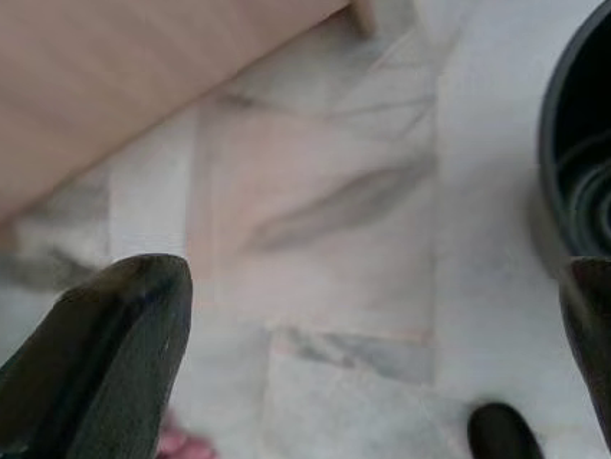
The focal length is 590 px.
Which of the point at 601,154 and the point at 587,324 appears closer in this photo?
the point at 587,324

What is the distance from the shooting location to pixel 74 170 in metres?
0.75

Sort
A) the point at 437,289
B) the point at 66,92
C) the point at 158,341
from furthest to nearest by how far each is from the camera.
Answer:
the point at 437,289 → the point at 66,92 → the point at 158,341

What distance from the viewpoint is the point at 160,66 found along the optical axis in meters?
0.62

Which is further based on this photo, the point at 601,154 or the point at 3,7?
the point at 601,154

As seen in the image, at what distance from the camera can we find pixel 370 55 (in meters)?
0.75

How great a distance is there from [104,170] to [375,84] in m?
0.39

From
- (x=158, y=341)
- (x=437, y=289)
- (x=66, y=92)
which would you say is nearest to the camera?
(x=158, y=341)

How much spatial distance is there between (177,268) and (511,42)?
712mm

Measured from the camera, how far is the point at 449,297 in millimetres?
673

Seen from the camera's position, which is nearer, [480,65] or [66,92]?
[66,92]

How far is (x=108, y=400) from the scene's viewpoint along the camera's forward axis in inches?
2.66

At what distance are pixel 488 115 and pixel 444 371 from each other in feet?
1.02

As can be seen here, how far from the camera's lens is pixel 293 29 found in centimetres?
67.1

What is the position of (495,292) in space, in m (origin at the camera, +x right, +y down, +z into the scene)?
(0.220, 0.073, 0.663)

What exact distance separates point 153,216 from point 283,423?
0.32 m

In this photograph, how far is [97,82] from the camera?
0.59 meters

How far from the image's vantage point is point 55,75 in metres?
0.56

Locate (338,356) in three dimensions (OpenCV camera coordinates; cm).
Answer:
(4.0, 15.1, 68.9)

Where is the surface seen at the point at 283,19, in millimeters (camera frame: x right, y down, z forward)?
(-24, -233, 645)

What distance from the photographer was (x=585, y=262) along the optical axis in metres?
0.10

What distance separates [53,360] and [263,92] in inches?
28.92

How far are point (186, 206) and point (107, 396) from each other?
720 millimetres
